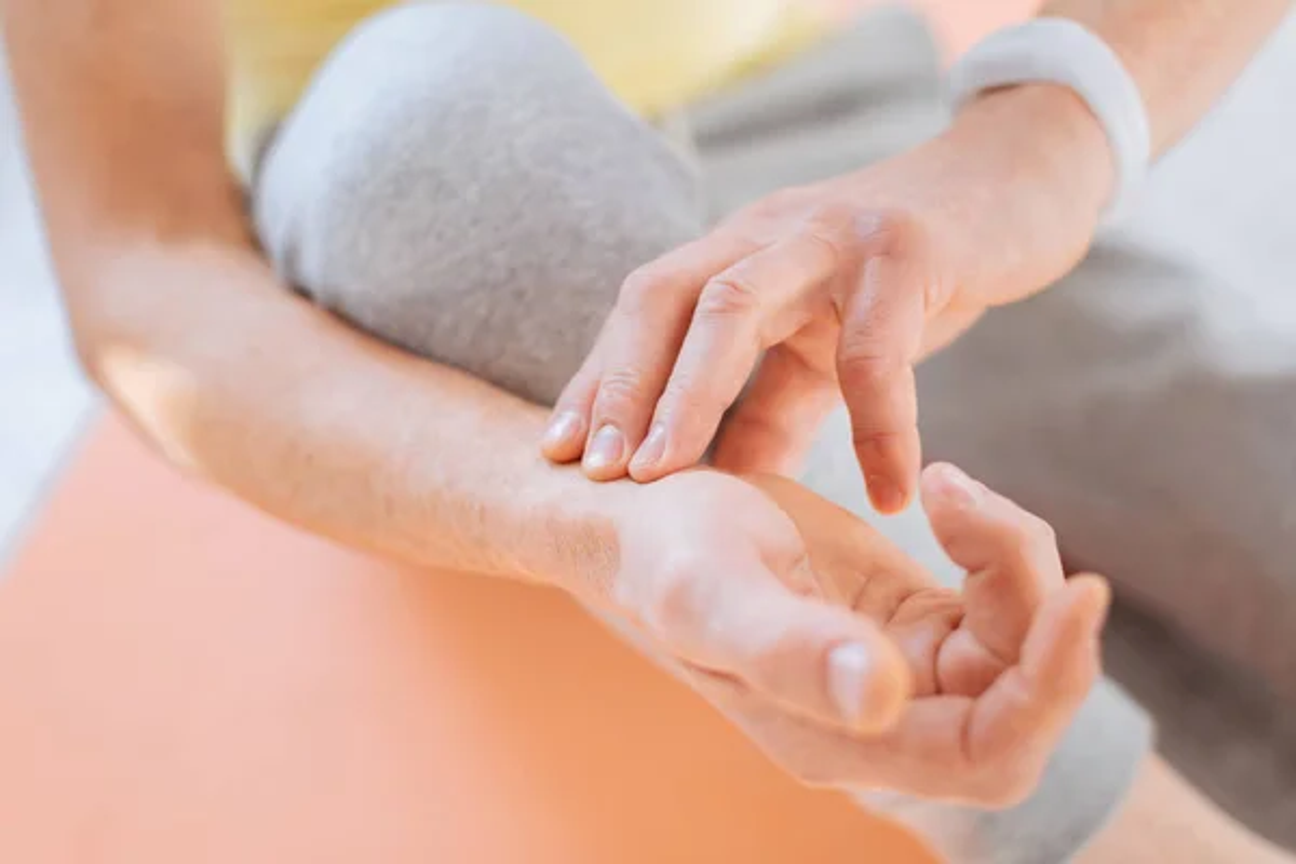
> How do the spot at pixel (x=1068, y=128) and the spot at pixel (x=57, y=640) compare, which is closer to the camera?
the spot at pixel (x=1068, y=128)
> Camera distance of the white wristband? Round it. Don't use digits.
sixty centimetres
> Could you estimate how far the spot at pixel (x=629, y=11) is from the camera? Round it. Don't use digits.
seventy-four centimetres
> Give me the range from the camera to the spot at pixel (x=253, y=251). Round it. Don't use digits.
sixty-eight centimetres
